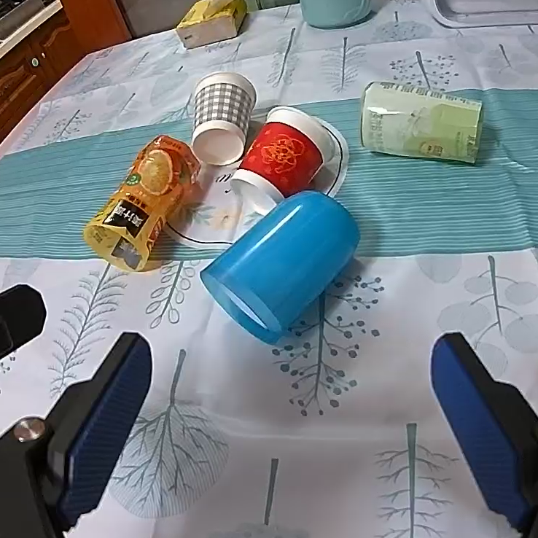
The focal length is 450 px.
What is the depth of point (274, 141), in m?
0.368
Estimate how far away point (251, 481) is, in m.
0.237
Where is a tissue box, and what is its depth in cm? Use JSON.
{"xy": [214, 20], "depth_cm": 69.2}
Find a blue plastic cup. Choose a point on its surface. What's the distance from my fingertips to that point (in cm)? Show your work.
Where the fingertips would meet: at (294, 341), depth ≈ 12.9 cm
Blue plastic cup: at (295, 251), depth ≈ 29.2 cm
Ahead = object depth − fingertip depth = 29.2 − 12.9 = 16.3 cm
Right of the fingertips ≈ 0.2 cm
Down from the fingertips ≈ -1.5 cm
Total distance = √(ahead² + right² + down²) = √(16.3² + 0.2² + (-1.5)²) = 16.4 cm
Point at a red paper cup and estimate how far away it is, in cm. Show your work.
Pixel: (291, 149)
Edges: (254, 141), (310, 182)
Apparent size = √((310 − 254)² + (182 − 141)²) = 69 px
Actual size ≈ 5.9 cm
Distance from the camera = focal length × actual size ÷ apparent size = 450 × 5.9 ÷ 69 = 38.5 cm
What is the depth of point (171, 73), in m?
0.673
